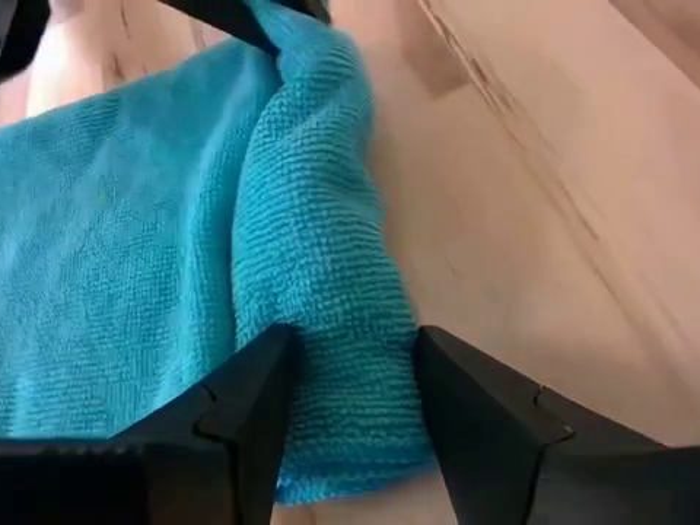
**Question:** Now find how far the roll located at (352, 409) is from point (649, 70).
**Answer:** 11.4 cm

**Question:** How far apart, point to point, are point (419, 239) and point (129, 169)?
**Answer:** 10.9 cm

**Question:** Camera-to-roll located at (352, 409) range?
**Answer:** 9.9 cm

**Question:** In this photo, does point (129, 169) lie less than 30 cm from the point the shot was taken from? Write 1 for yes and 0 for no.
**Answer:** 1

